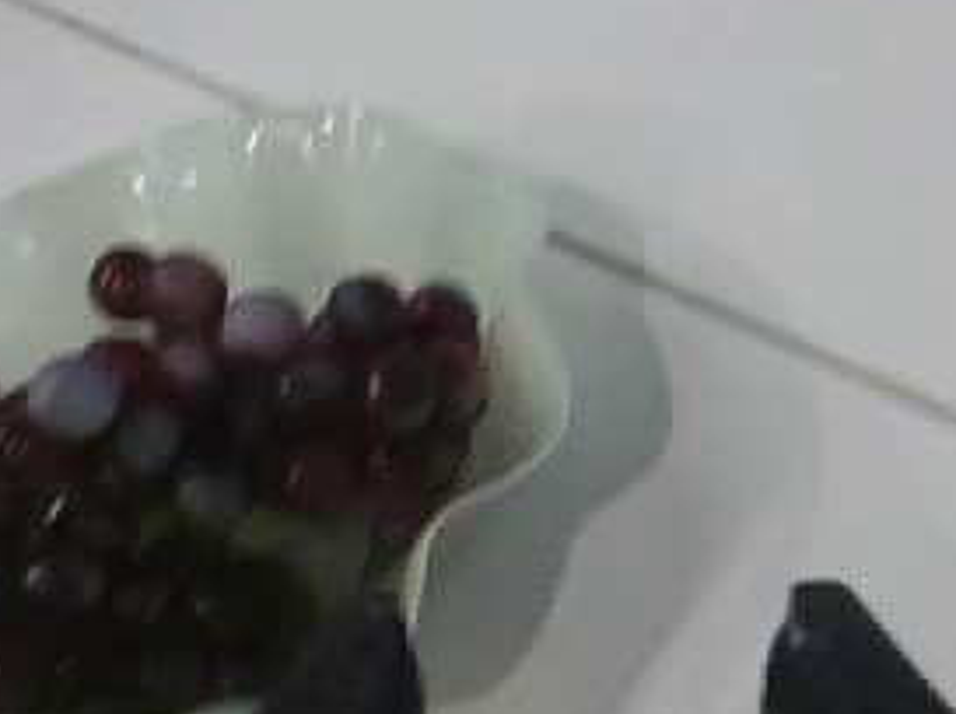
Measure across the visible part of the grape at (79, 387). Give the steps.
True span ~ 1.7 cm
Endpoints: (55, 436), (93, 361)
Span in pixels = sqrt((93 - 55)**2 + (436 - 361)**2) = 84 px
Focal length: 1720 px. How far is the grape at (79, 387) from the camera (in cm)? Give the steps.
Depth = focal length * true span / span in pixels = 1720 * 1.7 / 84 = 34.8 cm
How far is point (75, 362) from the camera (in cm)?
36.1
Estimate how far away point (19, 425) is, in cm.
37.1
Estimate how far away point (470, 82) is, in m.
0.567
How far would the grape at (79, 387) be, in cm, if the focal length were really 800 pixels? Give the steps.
Depth = focal length * true span / span in pixels = 800 * 1.7 / 84 = 16.2 cm
